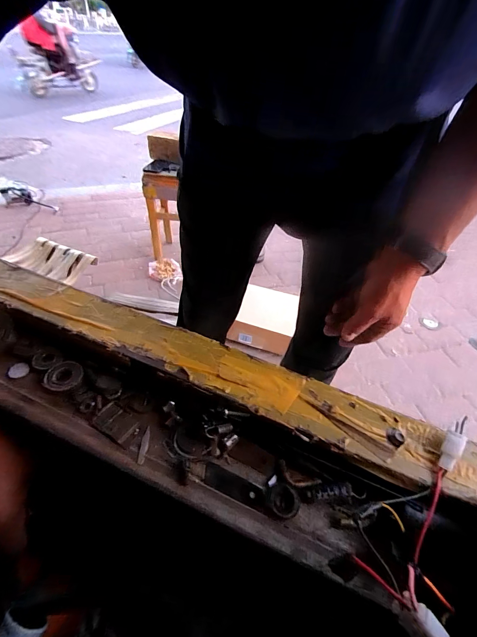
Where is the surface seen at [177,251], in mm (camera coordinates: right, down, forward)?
(-330, -361, 1626)

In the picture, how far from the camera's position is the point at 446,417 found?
3.277ft

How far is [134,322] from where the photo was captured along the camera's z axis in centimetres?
31.7

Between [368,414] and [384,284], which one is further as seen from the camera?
[384,284]

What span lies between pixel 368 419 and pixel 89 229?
1.819 m

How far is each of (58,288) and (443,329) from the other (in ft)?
4.672

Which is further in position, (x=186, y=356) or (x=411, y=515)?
(x=186, y=356)

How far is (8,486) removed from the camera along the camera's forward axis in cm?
29.0

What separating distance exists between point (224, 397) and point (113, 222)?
1.787 m

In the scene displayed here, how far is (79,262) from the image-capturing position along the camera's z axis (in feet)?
3.567

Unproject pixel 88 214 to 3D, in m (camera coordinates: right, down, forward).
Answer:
(-0.901, -0.627, 1.815)

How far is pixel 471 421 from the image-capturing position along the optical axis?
3.250 ft

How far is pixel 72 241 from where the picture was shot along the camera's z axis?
1.653 metres

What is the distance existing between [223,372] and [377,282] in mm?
248

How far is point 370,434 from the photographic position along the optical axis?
0.255m

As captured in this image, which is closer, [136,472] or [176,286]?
[136,472]

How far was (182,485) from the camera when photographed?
249 mm

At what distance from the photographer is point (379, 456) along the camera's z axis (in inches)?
9.48

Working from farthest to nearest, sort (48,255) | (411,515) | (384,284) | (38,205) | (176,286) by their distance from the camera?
(38,205)
(176,286)
(48,255)
(384,284)
(411,515)

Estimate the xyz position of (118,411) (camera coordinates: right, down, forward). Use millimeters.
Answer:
(-114, 88, 286)

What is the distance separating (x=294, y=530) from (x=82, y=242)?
176.0cm

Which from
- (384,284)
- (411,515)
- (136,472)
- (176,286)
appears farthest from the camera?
(176,286)

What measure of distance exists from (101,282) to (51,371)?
1180 millimetres
